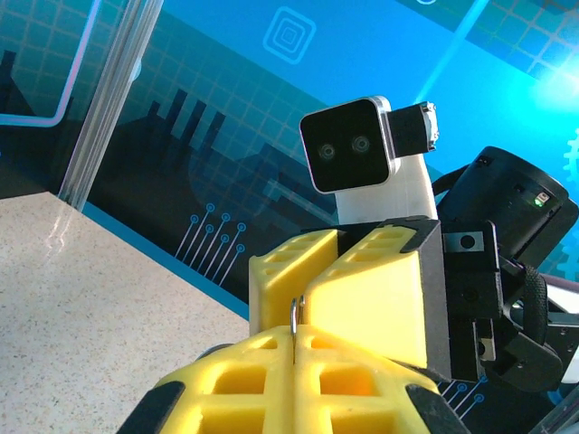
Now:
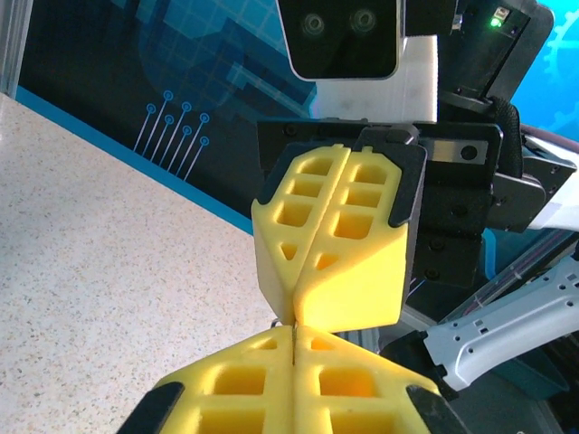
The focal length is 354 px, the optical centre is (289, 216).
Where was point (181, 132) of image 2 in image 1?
[219, 240]
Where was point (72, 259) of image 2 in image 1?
[104, 361]
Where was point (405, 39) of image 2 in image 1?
[397, 159]
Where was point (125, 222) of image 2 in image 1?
[159, 325]
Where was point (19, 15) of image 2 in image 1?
[98, 147]
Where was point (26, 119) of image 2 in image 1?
[87, 229]
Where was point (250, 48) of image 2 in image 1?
[284, 166]
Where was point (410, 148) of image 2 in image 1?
moved
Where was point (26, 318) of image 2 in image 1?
[49, 422]
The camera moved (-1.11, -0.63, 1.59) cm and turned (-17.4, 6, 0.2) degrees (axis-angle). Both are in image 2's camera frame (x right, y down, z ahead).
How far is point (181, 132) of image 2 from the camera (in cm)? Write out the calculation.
Match in image 1: (219, 240)
Lens distortion: small
With the camera's turn undone = (219, 240) rotated by (17.4, -6, -0.2) degrees = (177, 130)
Parallax in x = 177 − 181 = -4 px, too small to triangulate
Depth ≈ 65.6 cm
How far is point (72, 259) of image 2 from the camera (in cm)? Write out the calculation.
Match in image 1: (104, 361)
Lens distortion: small
With the camera's turn undone = (104, 361) rotated by (17.4, -6, -0.2) degrees = (70, 252)
Parallax in y = 252 − 259 = -7 px, too small to triangulate
Depth ≈ 42.7 cm
